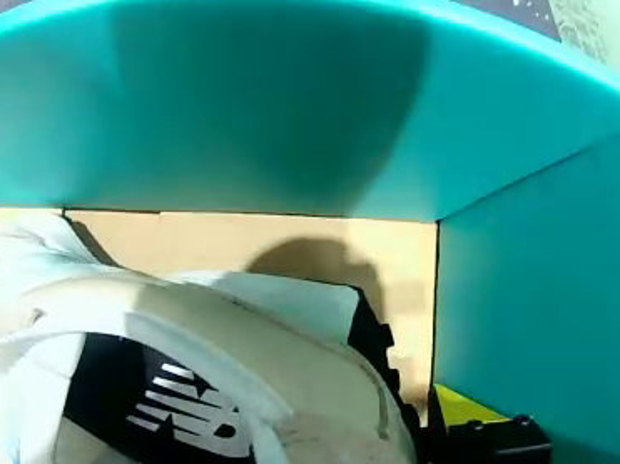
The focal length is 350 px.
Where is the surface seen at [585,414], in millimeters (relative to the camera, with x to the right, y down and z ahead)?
(70, 49, 63)

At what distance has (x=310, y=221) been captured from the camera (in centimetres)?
17.4

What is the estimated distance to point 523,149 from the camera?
0.084 metres

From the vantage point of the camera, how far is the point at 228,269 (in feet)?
0.552

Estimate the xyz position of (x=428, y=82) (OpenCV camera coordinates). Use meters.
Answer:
(0.022, -0.030, 0.064)

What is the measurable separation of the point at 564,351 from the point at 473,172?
0.064 metres

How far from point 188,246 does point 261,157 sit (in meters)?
0.081

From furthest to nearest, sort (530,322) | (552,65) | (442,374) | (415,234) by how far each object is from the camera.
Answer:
(415,234), (442,374), (530,322), (552,65)

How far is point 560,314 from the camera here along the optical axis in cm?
8.0

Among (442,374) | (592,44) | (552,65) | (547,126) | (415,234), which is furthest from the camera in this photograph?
(592,44)

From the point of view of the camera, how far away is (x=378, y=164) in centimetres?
10.8

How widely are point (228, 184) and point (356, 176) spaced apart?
0.049m

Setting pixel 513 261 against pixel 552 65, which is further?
pixel 513 261

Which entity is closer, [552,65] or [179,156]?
[552,65]

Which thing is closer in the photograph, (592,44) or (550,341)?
(550,341)

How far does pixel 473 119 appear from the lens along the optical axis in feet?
0.244

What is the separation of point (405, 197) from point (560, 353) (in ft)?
0.276

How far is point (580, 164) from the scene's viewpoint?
0.076 m

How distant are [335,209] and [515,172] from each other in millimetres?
81

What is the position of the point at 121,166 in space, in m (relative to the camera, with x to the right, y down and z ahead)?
(-0.069, -0.024, 0.114)

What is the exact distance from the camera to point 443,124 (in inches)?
3.11

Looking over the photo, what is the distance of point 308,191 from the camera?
137 millimetres

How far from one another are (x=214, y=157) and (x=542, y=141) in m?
0.096
